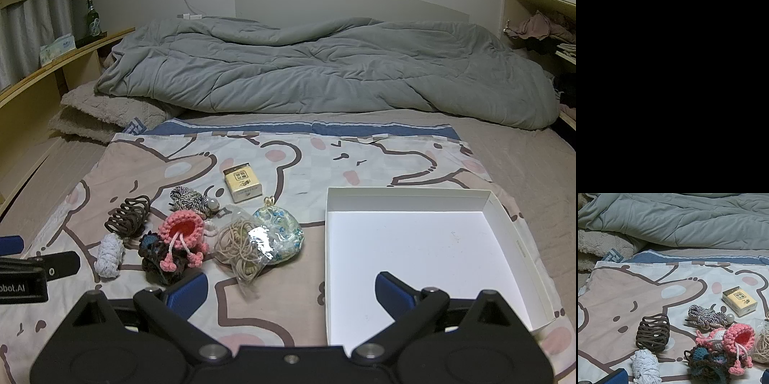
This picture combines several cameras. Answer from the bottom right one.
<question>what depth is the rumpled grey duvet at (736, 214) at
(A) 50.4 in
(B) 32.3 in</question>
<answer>(B)</answer>
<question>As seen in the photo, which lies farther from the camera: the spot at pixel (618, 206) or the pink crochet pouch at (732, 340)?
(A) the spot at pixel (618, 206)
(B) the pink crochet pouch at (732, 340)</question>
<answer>(A)</answer>
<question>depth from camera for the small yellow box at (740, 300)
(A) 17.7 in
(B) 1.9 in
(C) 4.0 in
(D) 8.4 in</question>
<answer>(A)</answer>
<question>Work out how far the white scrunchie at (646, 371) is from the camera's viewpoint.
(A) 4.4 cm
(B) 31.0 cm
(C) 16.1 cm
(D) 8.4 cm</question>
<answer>(B)</answer>
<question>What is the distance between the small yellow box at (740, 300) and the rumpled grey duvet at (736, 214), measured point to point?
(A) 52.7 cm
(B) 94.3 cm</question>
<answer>(A)</answer>
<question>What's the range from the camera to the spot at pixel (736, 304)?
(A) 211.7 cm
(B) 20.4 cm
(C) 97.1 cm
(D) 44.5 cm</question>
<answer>(D)</answer>
